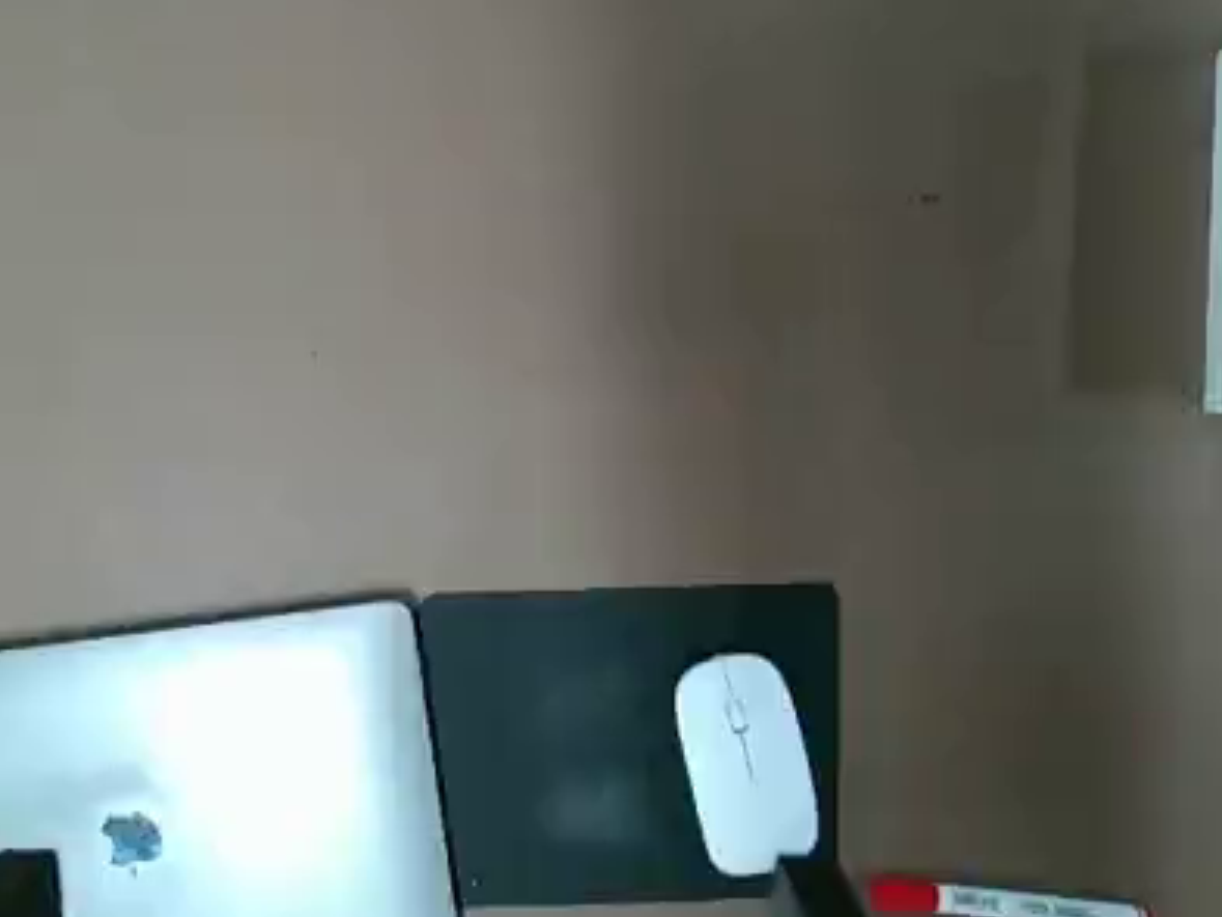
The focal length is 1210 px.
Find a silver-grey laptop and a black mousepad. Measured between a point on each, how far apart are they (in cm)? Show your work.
Silver-grey laptop: at (225, 781), depth ≈ 59.7 cm
Black mousepad: at (551, 682), depth ≈ 59.9 cm
Offset across the image ≈ 16.9 cm
Depth offset = 59.9 − 59.7 = 0.2 cm
Straight-line distance = √(offset across the image² + depth offset²) = √(16.9² + 0.2²) = 16.9 cm
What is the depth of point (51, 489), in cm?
59.0
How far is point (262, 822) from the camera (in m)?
0.60
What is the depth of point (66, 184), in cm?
57.3
